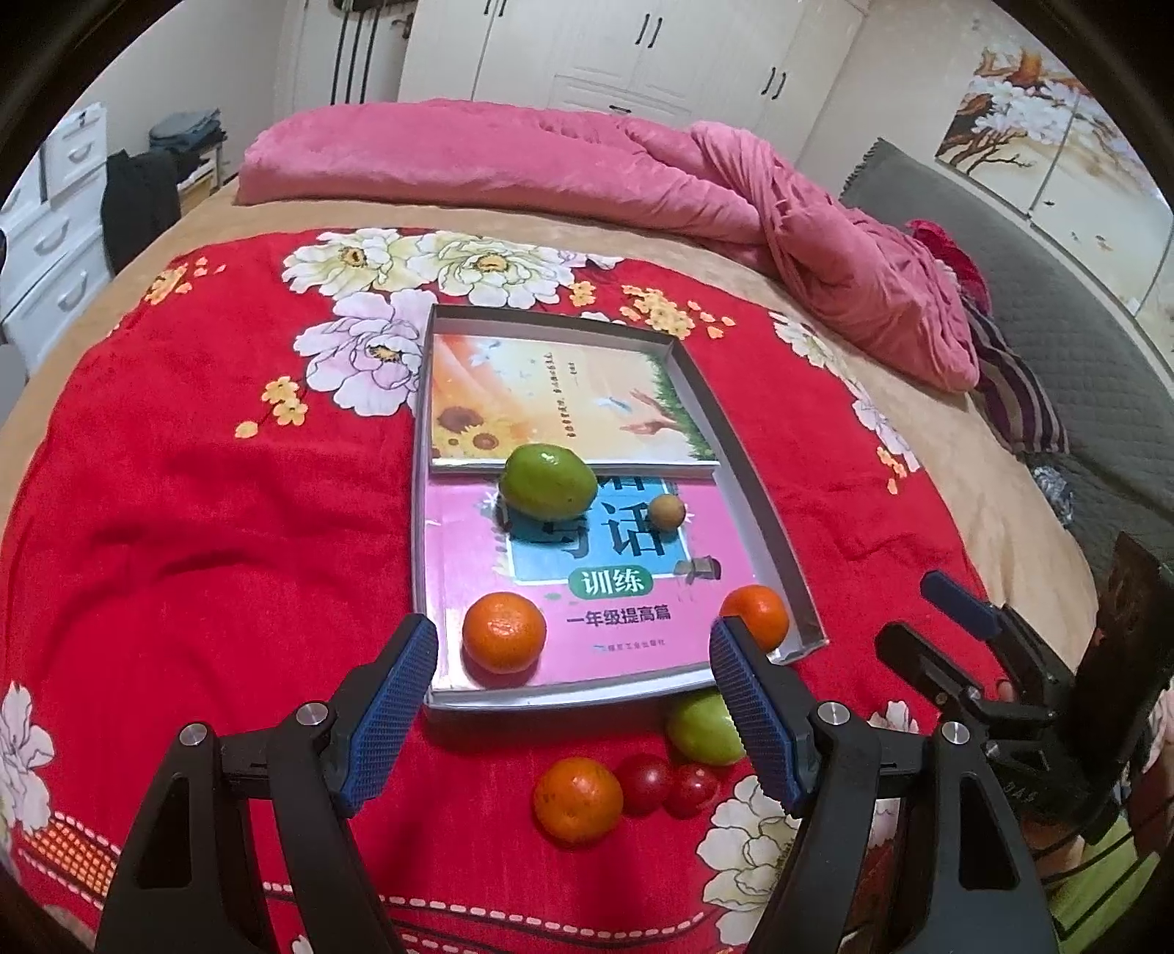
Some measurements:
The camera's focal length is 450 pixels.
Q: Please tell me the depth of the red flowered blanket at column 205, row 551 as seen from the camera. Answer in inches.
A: Close to 7.6 in.
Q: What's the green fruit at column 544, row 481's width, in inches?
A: Around 2.0 in, I'd say.
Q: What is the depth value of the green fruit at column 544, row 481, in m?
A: That's 0.240 m.
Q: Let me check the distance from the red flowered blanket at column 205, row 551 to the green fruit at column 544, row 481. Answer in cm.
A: Approximately 20.3 cm.
